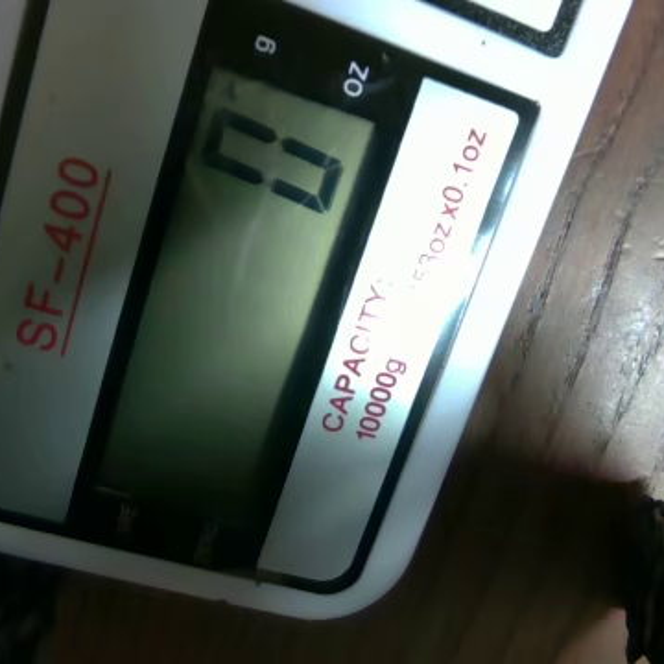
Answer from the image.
Fingertips to the scale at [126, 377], what's the distance?
Answer: 45 mm
